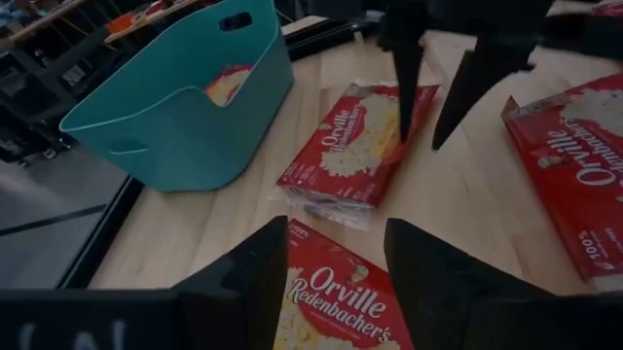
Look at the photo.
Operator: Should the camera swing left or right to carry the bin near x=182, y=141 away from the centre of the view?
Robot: right
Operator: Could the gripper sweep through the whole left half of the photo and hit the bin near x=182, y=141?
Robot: yes
